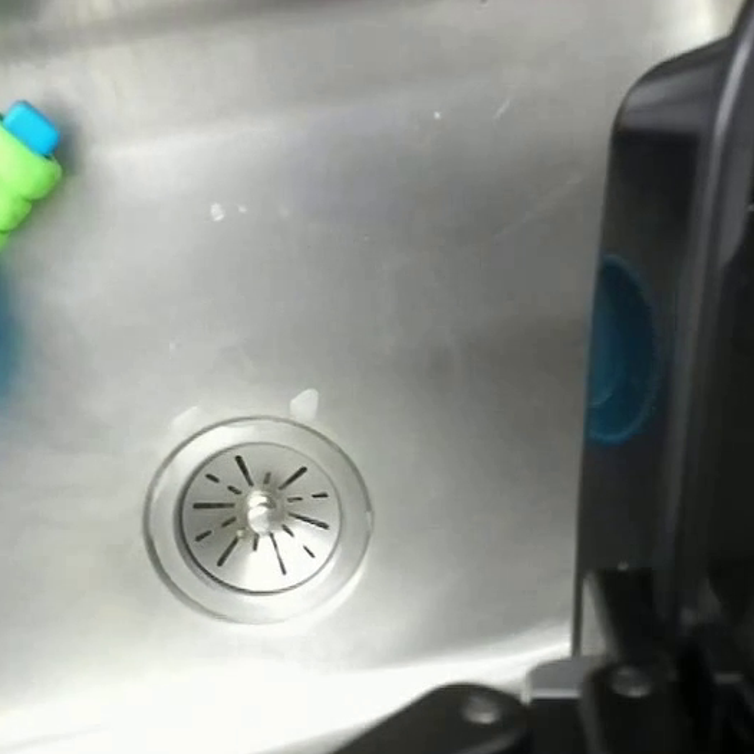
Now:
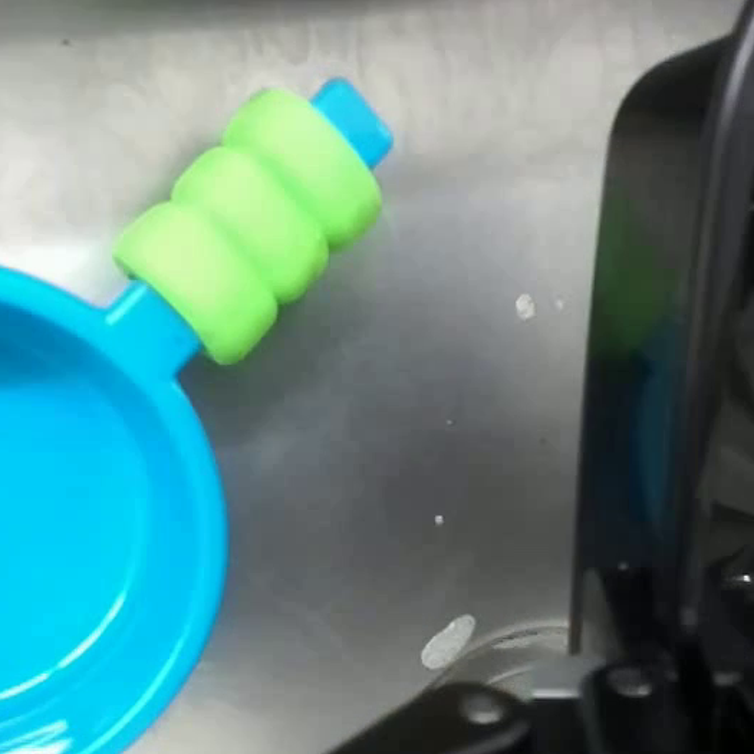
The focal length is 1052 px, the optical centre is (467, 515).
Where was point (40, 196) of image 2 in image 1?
out of view
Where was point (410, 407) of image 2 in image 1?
[143, 272]
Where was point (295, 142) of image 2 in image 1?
out of view
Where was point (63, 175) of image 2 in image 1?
out of view
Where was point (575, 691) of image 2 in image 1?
on the gripper
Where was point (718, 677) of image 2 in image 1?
on the gripper
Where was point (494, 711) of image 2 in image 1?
on the gripper
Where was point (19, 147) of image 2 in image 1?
out of view
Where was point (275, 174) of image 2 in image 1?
out of view
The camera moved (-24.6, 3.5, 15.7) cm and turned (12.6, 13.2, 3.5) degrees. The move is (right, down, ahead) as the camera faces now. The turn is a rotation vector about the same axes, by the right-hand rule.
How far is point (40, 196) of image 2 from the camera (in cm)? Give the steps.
Same point in image 1: out of view, so can't triangulate
Depth ≈ 24.5 cm
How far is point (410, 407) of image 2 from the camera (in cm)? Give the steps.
Same point in image 1: (143, 272)
Lens distortion: small
Without the rotation = (143, 272) rotated by (-12.6, -13.2, -3.5) degrees = (-145, 525)
Disparity in x = -145 - 410 = -555 px
Pixels from centre = -145 - 467 = -612 px
Depth = (focal length × move right - pixels from centre × move ahead) / disparity = (1052 × (-24.6) - (-612) × 15.7) / (-555) = (-25879.2 - (-9608.4)) / (-555) = -16270.8 / (-555) = 29.3 cm
